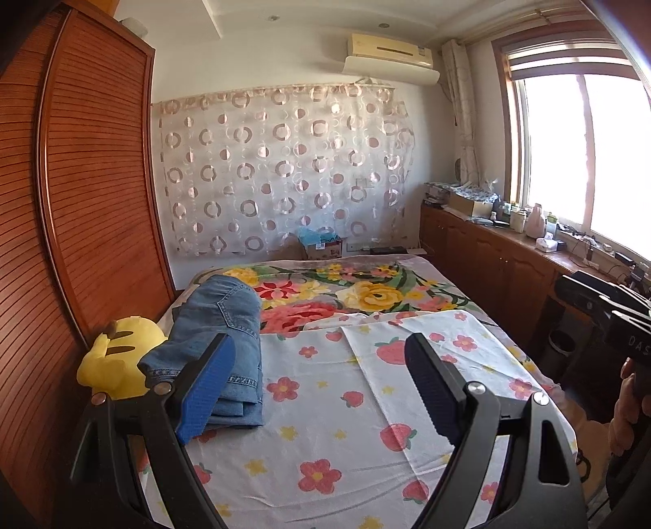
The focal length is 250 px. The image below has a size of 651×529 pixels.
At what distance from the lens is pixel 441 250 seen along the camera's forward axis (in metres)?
1.93

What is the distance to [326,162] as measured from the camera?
188.6cm

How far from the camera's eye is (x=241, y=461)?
0.25 meters

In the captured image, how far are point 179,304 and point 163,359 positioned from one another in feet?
2.96

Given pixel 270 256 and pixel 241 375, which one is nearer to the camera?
pixel 241 375

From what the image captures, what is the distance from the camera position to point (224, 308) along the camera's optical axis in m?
0.40

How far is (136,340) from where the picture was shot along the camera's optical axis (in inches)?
21.75

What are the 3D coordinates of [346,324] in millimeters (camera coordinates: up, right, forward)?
(-155, 82, 764)

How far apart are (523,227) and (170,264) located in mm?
2834

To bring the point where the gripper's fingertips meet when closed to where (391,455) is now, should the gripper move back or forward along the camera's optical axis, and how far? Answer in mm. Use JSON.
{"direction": "forward", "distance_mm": 122}

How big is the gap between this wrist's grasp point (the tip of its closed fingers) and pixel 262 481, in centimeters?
24.7

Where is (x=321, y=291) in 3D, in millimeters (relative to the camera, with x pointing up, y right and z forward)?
(-85, 10, 1203)

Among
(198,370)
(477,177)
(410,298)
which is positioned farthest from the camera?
(477,177)

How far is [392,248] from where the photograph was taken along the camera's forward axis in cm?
215.5

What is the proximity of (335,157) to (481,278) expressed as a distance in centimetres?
143.4

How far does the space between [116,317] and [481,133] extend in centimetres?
261.9

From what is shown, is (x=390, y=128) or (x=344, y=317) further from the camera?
(x=390, y=128)

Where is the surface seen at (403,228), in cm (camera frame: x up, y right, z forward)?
(41.7, 75.6, 217.2)

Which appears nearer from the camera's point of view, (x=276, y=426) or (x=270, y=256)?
(x=276, y=426)

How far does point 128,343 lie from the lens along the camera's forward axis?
532 millimetres

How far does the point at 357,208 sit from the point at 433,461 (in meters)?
2.00

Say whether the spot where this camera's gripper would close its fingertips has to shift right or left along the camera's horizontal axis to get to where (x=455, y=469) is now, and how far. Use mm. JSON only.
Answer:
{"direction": "right", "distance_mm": 34}

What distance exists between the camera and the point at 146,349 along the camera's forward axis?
21.83 inches

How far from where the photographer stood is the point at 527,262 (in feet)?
3.41

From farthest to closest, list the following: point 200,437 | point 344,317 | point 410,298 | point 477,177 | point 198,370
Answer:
point 477,177
point 410,298
point 344,317
point 200,437
point 198,370

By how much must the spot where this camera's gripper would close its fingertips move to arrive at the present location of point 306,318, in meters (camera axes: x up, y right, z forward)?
(-0.140, -0.050, 0.845)

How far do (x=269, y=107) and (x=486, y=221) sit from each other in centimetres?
182.3
